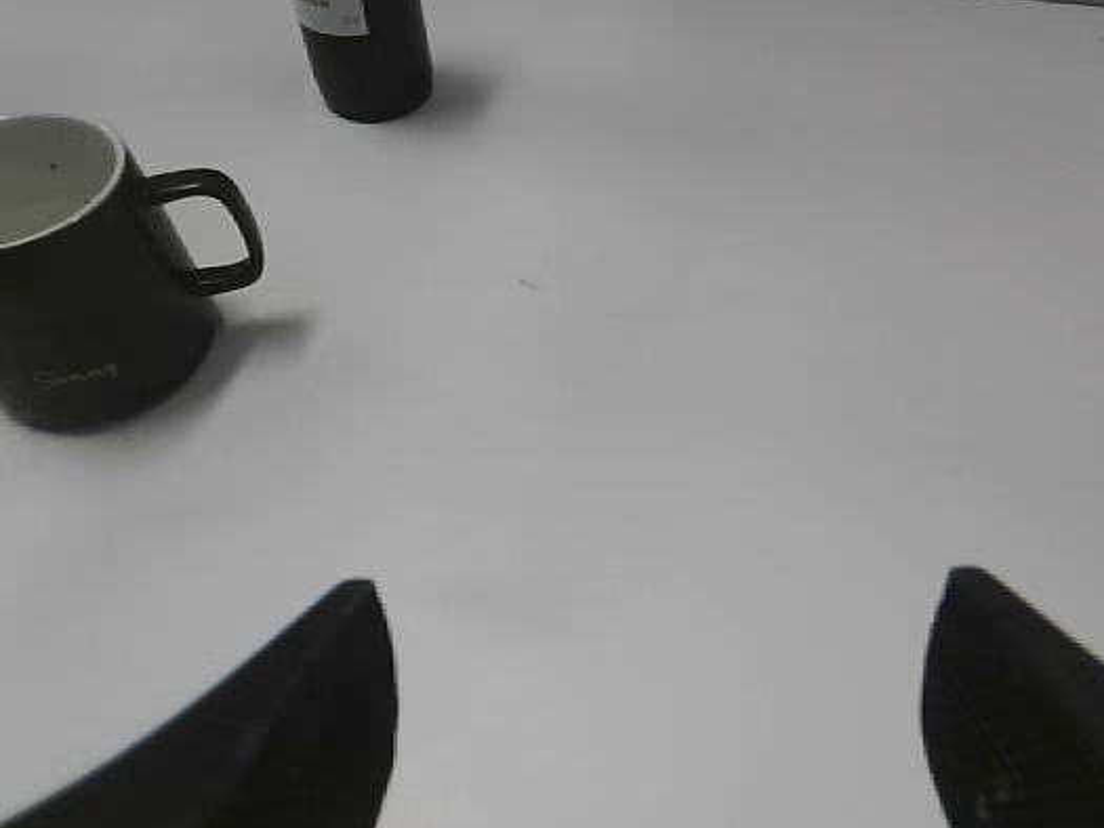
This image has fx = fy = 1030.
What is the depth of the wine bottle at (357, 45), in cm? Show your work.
Real span ≈ 5.8 cm
Endpoints: (307, 55), (427, 32)
Span in pixels = sqrt((427 - 307)^2 + (55 - 32)^2) = 122 px
Depth = focal length * real span / span in pixels = 1030 * 5.8 / 122 = 49.0 cm
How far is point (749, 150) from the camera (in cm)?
51.4
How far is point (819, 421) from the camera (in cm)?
40.4
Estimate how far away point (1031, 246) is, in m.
0.471
